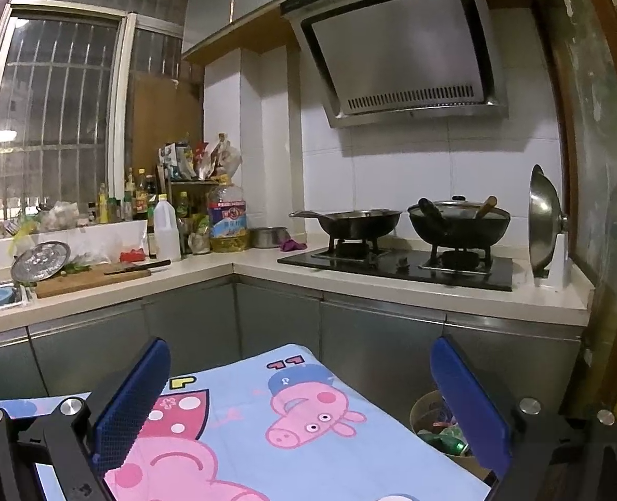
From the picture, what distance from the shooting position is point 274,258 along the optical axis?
120.9 centimetres

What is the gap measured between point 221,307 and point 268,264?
0.793 ft

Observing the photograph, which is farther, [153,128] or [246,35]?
[153,128]

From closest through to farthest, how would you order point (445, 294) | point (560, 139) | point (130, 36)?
1. point (445, 294)
2. point (560, 139)
3. point (130, 36)

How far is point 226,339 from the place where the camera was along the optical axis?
1.15m

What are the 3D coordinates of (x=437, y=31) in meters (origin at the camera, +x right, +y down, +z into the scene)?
(0.438, -0.725, 0.813)

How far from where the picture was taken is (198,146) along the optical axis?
1.51m

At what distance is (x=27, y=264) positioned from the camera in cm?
83.2

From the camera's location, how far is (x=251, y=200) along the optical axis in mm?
1532

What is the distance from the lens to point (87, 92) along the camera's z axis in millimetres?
1221

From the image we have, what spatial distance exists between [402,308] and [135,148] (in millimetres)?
1403

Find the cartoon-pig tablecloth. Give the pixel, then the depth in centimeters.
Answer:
(278, 477), 35.1 centimeters

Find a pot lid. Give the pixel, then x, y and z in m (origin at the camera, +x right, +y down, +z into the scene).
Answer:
(546, 223), at (0.590, -0.065, 0.629)

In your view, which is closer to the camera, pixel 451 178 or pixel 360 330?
pixel 360 330

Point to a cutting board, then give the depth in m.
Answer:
(91, 275), 0.877 m

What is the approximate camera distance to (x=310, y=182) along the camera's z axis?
1547mm

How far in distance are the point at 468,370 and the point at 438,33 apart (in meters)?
1.12

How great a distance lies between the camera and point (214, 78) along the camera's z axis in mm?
1505

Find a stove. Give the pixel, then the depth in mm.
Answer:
(403,264), 902 mm

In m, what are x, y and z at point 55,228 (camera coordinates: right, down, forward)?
(-1.045, -0.089, 1.012)

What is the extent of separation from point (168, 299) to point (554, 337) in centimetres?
108.9
